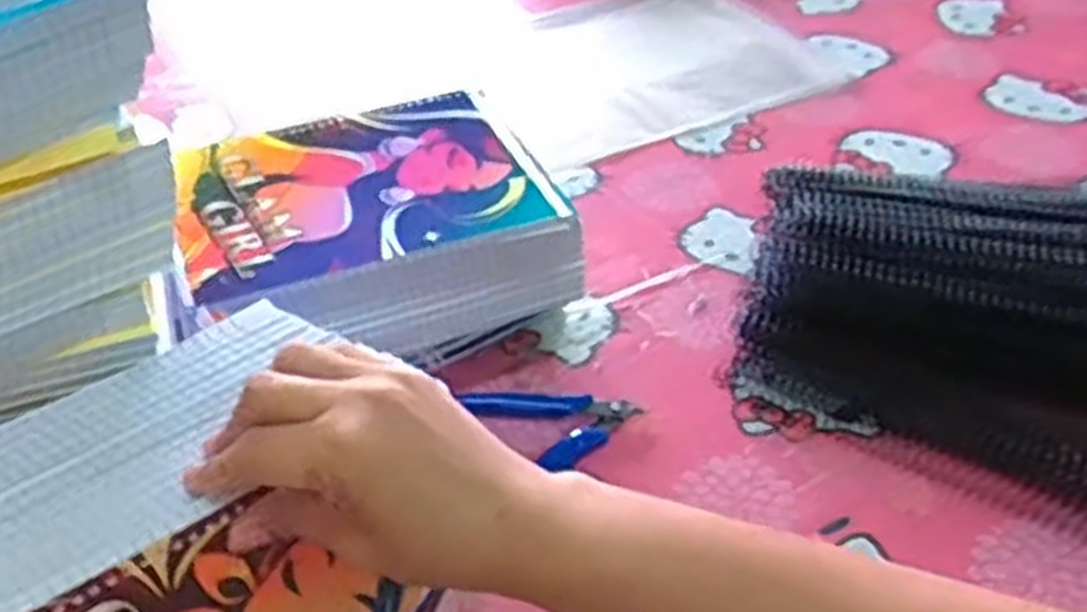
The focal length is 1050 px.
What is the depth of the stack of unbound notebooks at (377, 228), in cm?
61.6
